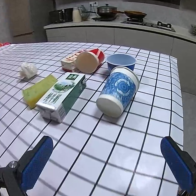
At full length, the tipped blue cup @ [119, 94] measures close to 10 cm.
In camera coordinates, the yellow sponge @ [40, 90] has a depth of 29 cm.
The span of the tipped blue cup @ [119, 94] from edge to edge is 6 cm.
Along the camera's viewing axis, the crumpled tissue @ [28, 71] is 34 cm out.
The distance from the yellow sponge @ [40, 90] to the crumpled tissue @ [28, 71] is 12 cm.
